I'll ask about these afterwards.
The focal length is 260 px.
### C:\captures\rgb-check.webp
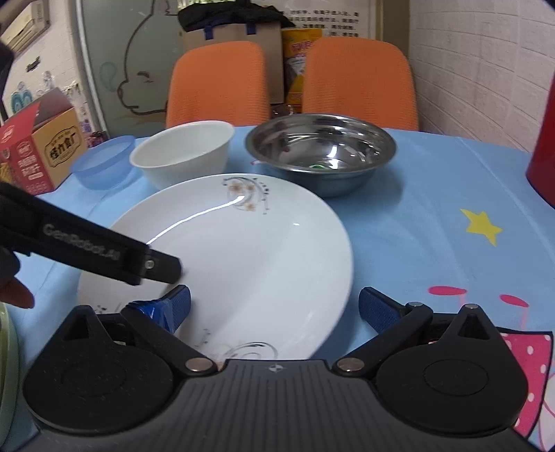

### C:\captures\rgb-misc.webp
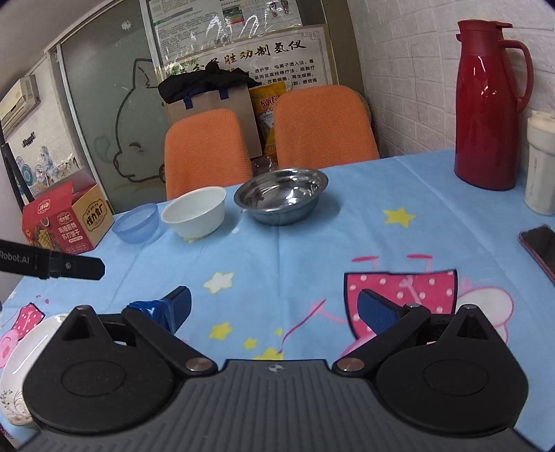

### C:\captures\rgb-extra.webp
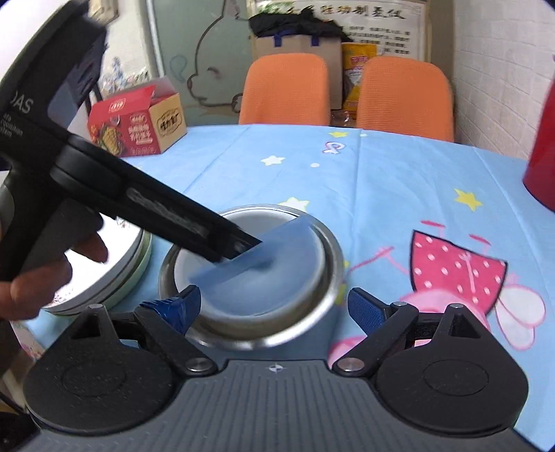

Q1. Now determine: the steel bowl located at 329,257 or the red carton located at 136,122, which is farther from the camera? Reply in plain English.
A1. It would be the red carton.

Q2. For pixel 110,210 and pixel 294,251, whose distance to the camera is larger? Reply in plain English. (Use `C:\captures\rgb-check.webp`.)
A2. The more distant is pixel 110,210.

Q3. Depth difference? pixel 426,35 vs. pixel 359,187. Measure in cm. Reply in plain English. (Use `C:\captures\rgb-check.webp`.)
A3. That's about 47.6 centimetres.

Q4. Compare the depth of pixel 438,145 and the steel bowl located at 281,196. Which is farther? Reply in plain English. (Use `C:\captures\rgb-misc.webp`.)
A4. Looks like pixel 438,145.

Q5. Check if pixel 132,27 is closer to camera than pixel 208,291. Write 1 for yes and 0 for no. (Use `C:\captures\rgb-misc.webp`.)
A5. 0

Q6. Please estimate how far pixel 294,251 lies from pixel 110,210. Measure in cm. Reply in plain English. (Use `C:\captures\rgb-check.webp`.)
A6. approx 21.6 centimetres

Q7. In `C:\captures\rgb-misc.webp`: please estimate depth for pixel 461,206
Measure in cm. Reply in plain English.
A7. Roughly 32.0 centimetres.

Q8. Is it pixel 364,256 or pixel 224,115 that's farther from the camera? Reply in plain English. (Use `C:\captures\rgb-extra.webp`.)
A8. That's pixel 224,115.

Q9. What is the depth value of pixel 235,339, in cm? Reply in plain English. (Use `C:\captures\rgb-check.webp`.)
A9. 13.5 centimetres or so.

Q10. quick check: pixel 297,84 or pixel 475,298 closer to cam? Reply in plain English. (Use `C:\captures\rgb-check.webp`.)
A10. Pixel 475,298 is closer to the camera.

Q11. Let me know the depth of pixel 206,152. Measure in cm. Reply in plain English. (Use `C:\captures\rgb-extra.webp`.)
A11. I'd estimate 48.2 centimetres.

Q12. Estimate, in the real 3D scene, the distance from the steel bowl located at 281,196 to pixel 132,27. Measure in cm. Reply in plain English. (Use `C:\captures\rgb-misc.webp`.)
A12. ~156.0 centimetres

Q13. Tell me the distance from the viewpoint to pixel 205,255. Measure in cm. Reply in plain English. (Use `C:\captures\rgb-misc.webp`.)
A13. Its depth is about 36.2 centimetres.

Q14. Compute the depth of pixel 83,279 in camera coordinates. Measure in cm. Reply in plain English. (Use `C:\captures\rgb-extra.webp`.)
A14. Estimated at 24.3 centimetres.

